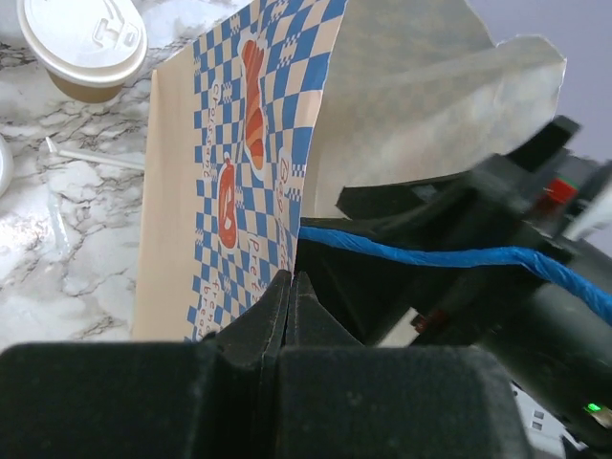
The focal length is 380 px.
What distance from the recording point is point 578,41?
508 mm

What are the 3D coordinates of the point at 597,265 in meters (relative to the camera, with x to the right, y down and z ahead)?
(0.095, 0.010, 0.122)

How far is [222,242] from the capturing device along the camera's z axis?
0.19 meters

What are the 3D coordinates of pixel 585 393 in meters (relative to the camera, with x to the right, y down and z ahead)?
(0.086, 0.049, 0.115)

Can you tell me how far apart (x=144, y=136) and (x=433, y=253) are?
1.220 feet

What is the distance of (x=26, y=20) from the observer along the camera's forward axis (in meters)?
0.27

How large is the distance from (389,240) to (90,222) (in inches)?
13.49

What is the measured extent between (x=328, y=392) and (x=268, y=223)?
0.13m

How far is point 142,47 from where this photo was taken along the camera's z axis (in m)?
0.31

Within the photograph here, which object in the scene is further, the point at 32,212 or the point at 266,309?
the point at 32,212

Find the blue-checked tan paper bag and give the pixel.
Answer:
[220, 142]

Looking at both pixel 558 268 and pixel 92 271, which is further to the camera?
pixel 92 271

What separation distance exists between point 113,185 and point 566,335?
393mm

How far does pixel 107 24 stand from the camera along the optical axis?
0.29 meters

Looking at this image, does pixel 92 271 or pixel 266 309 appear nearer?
pixel 266 309

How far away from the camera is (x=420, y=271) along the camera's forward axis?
0.14 metres

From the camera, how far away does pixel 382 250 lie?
0.13 metres

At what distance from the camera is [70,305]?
0.35 meters
